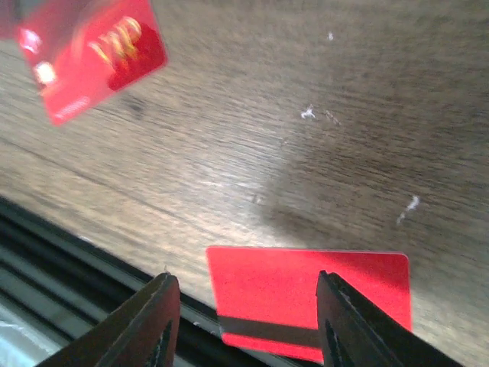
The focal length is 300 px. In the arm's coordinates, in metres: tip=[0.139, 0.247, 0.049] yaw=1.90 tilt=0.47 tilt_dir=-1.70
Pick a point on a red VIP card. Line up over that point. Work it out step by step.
Red VIP card: at (87, 49)
Going straight down, the gripper lands at: (281, 247)
Error right in the picture: about -0.096 m
Error up in the picture: about 0.086 m
Picture right, in the arm's axes = (cos(yaw), sin(yaw)) = (cos(1.90), sin(1.90)) = (-0.323, 0.946)
Picture up, in the arm's axes = (-sin(yaw), cos(yaw)) = (-0.946, -0.323)
Move = error right * picture right + error up * picture up = -0.096 * (-0.323, 0.946) + 0.086 * (-0.946, -0.323) = (-0.050, -0.119) m
Goal = tip + move = (0.139, 0.247) + (-0.050, -0.119) = (0.089, 0.128) m
Distance to move = sqrt((-0.050)^2 + (-0.119)^2) = 0.129 m
Already lined up (within 0.02 m)? 0.129 >= 0.02, so no
